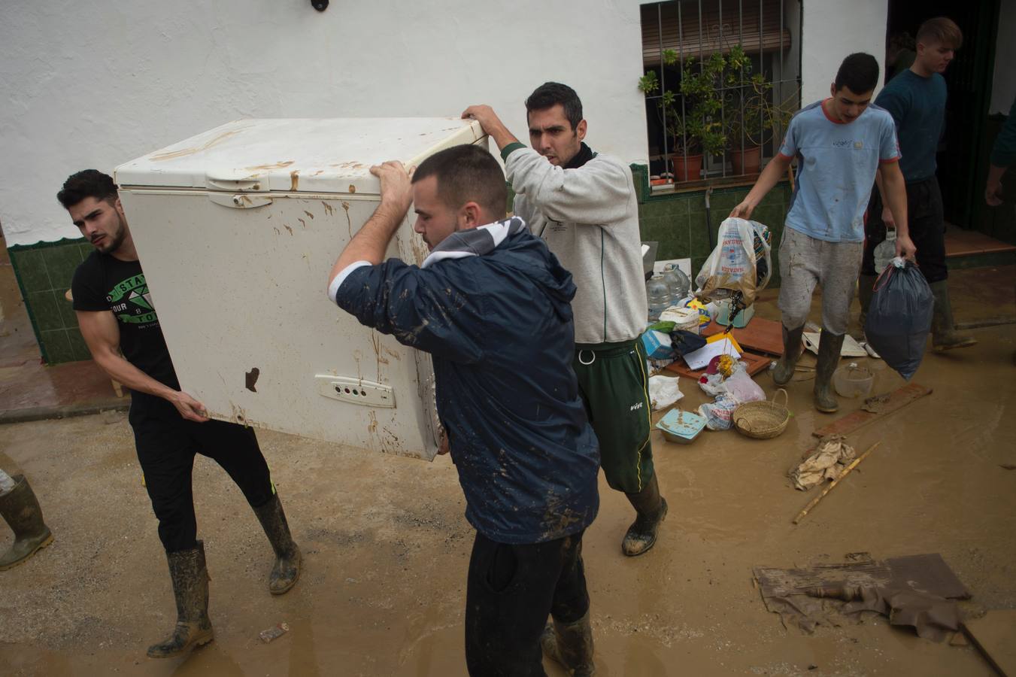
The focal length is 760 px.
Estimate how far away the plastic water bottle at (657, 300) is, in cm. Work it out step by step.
Opposite edges: (654, 274), (658, 320)
Actual size: about 34.9 cm
Apparent size = sqrt((658 - 654)^2 + (320 - 274)^2) = 46 px
Depth = focal length * actual size / apparent size = 760 * 34.9 / 46 = 576.6 cm
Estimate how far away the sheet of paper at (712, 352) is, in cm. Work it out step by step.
Opposite edges: (685, 362), (740, 347)
Actual size: about 37.2 cm
Apparent size = sqrt((740 - 685)^2 + (362 - 347)^2) = 57 px
Depth = focal length * actual size / apparent size = 760 * 37.2 / 57 = 496.0 cm
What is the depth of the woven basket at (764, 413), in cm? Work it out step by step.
Opposite edges: (732, 415), (790, 414)
Actual size: about 32.7 cm
Apparent size = sqrt((790 - 732)^2 + (415 - 414)^2) = 58 px
Depth = focal length * actual size / apparent size = 760 * 32.7 / 58 = 428.5 cm
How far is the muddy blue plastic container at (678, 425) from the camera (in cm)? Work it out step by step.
Opposite edges: (655, 425), (706, 425)
Actual size: about 28.4 cm
Apparent size = 706 - 655 = 51 px
Depth = focal length * actual size / apparent size = 760 * 28.4 / 51 = 423.2 cm
